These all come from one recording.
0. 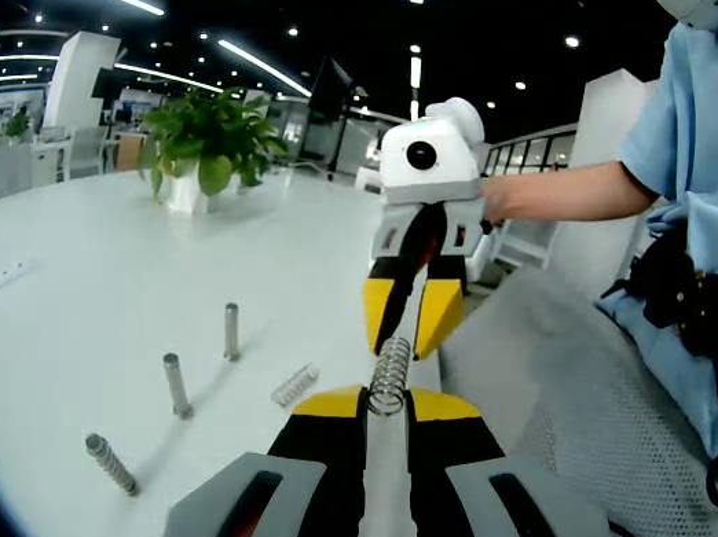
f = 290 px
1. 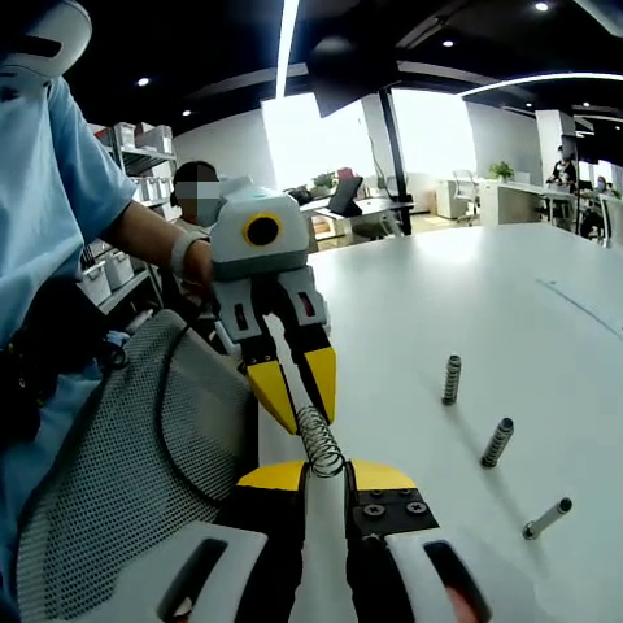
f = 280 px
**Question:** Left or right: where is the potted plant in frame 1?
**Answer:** right

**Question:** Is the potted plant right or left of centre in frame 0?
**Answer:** left

